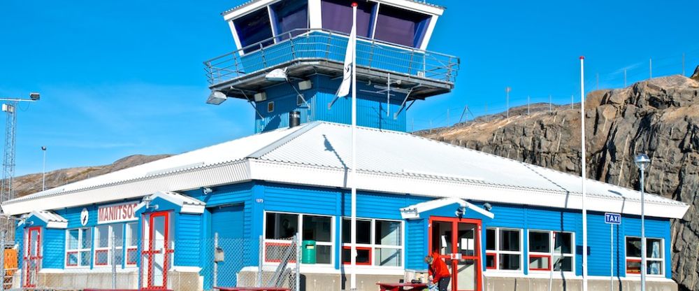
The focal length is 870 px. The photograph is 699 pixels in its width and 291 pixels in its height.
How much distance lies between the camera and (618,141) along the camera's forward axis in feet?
158

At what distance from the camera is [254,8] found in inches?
1394

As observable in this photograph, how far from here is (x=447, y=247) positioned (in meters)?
28.7

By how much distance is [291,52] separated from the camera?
110 feet

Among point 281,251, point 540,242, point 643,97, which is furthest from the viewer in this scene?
point 643,97

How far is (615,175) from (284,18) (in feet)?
72.6

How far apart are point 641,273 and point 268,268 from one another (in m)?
13.6

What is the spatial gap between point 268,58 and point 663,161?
21326 mm

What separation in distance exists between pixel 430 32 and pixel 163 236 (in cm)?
1491

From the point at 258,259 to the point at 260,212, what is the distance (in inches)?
51.8

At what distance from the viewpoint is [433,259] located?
2250 centimetres

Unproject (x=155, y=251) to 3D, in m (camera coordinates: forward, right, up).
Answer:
(26.75, -5.98, -3.27)

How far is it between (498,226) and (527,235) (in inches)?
56.7

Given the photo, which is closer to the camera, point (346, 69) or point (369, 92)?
point (346, 69)

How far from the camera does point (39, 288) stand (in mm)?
24750

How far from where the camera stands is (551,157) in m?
54.6

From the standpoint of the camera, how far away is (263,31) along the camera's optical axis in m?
35.7

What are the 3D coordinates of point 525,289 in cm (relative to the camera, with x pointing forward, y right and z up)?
(2992, 606, -498)

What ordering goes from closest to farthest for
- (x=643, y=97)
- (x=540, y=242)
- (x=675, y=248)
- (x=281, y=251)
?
(x=281, y=251)
(x=540, y=242)
(x=675, y=248)
(x=643, y=97)

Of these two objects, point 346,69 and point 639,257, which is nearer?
point 346,69

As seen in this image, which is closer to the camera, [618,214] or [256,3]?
[618,214]

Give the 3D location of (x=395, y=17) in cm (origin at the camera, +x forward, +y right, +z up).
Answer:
(3525, 189, 518)

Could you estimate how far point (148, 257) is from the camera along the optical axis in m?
26.9
